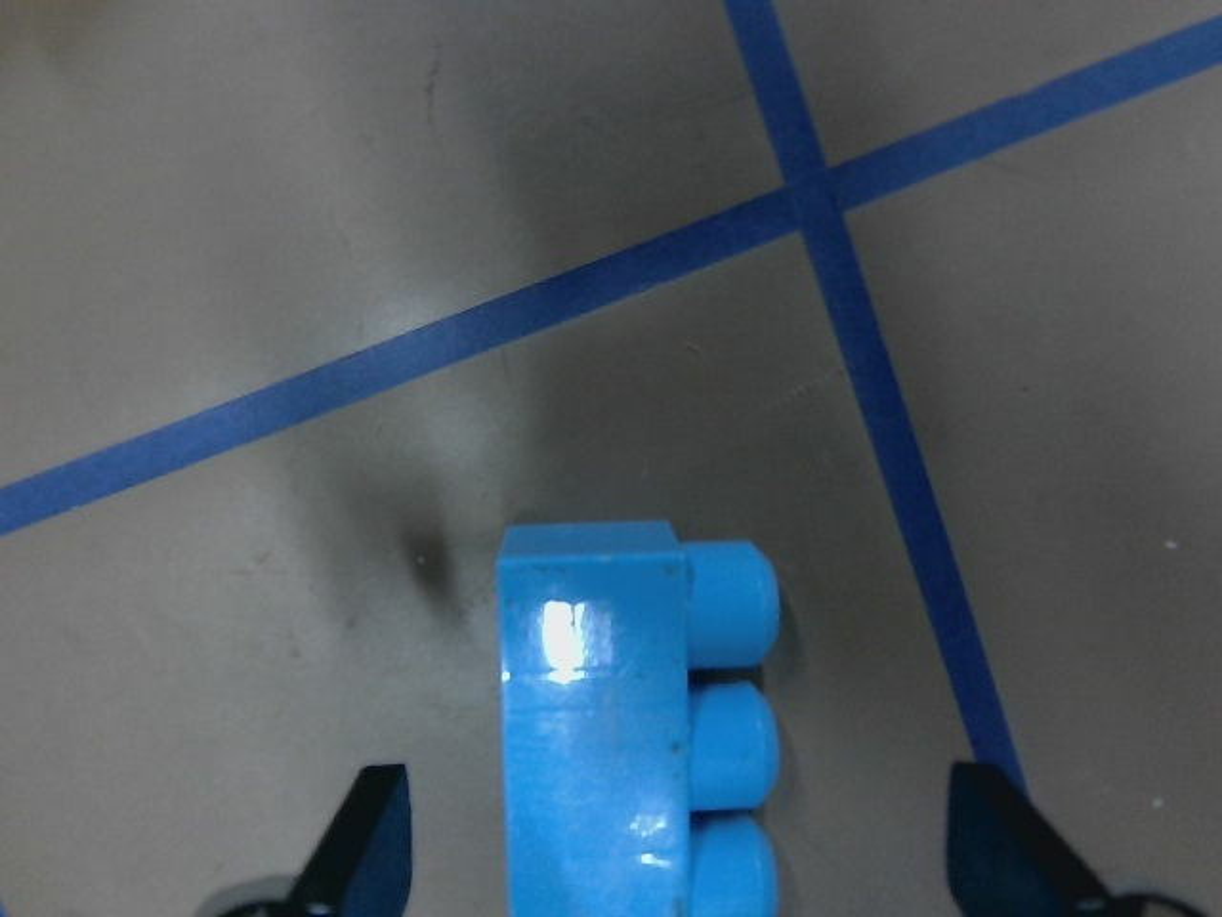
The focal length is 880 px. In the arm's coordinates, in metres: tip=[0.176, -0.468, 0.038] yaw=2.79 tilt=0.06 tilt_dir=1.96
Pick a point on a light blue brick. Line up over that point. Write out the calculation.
Light blue brick: pixel (594, 746)
Going straight down, the gripper lands at: (676, 741)
Offset right in the picture ≈ -0.016 m
Offset up in the picture ≈ 0.000 m
Picture right, in the arm's axes = (cos(yaw), sin(yaw)) = (cos(2.79), sin(2.79)) = (-0.939, 0.344)
Picture up, in the arm's axes = (-sin(yaw), cos(yaw)) = (-0.344, -0.939)
Move = offset right × picture right + offset up × picture up = -0.016 × (-0.939, 0.344) + 0.000 × (-0.344, -0.939) = (0.015, -0.006) m
New position = tip + move = (0.176, -0.468) + (0.015, -0.006) = (0.191, -0.474) m
Distance to move = √(0.015² + (-0.006)²) = 0.016 m
Lined up to begin with (within 0.02 m)? 0.016 < 0.02, so yes
